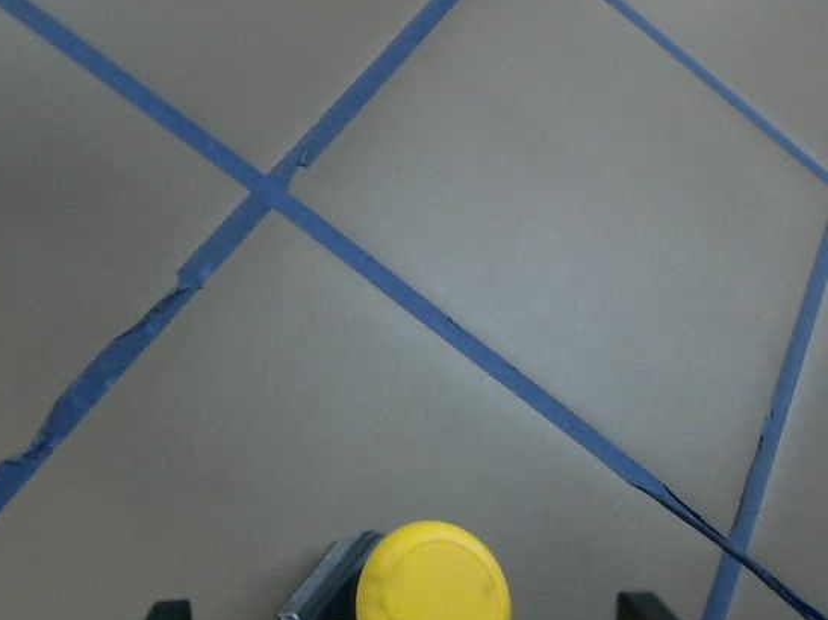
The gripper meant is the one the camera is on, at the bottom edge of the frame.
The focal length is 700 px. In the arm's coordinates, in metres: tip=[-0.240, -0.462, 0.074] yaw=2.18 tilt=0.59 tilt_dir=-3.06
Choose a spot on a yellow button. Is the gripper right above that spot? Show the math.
Yellow button: pixel (432, 590)
Going straight down, the gripper lands at: (398, 613)
Error right in the image: about 0.006 m
Error up in the image: about 0.004 m
Image right, in the arm's axes = (cos(yaw), sin(yaw)) = (cos(2.18), sin(2.18)) = (-0.572, 0.820)
Image up, in the arm's axes = (-sin(yaw), cos(yaw)) = (-0.820, -0.572)
Move = error right * image right + error up * image up = 0.006 * (-0.572, 0.820) + 0.004 * (-0.820, -0.572) = (-0.007, 0.003) m
Goal = tip + move = (-0.240, -0.462) + (-0.007, 0.003) = (-0.247, -0.459) m
Distance to move = sqrt((-0.007)^2 + 0.003^2) = 0.008 m
Lined up (within 0.02 m)? 0.008 < 0.02, so yes
